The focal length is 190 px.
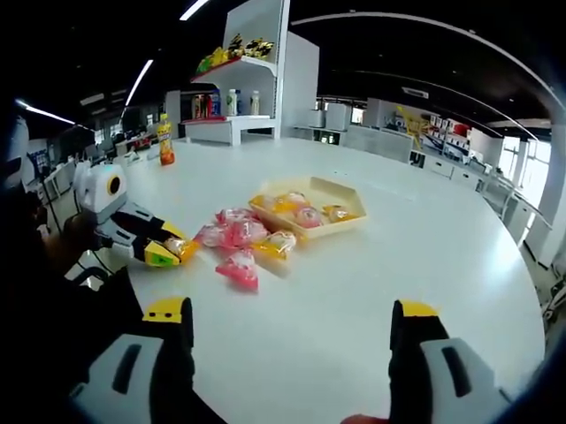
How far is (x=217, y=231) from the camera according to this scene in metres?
0.24

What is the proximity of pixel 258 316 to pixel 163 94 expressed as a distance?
284.85 inches

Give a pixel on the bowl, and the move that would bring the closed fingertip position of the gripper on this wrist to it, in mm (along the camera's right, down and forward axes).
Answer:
(309, 210), offset (18, -58, 164)

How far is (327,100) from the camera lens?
531.3cm

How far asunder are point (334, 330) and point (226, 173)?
50.6 centimetres

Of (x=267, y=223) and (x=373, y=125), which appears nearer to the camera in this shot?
(x=267, y=223)

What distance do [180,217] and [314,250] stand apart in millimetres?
250

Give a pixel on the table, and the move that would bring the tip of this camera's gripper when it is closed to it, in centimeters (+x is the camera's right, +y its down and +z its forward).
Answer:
(424,256), offset (20.8, 1.7, 11.5)

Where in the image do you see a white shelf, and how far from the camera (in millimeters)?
(243, 79), 1035 millimeters

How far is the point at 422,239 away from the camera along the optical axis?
28.3 cm

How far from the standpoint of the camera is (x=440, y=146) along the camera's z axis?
4.97 metres

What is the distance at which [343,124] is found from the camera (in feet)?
7.44

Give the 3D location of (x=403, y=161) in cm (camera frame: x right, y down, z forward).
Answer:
(67.5, -30.8, 94.2)

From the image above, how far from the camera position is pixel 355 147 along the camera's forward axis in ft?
3.61

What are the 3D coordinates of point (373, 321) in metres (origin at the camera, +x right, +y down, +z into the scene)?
(0.086, 0.115, 0.157)

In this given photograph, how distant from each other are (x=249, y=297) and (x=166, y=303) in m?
0.12

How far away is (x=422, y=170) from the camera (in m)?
0.83

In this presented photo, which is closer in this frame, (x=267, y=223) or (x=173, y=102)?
(x=267, y=223)

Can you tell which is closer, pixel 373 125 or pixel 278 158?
pixel 278 158

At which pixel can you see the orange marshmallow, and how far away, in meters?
(184, 248), 0.208 meters

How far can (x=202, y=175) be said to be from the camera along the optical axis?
51.4 centimetres
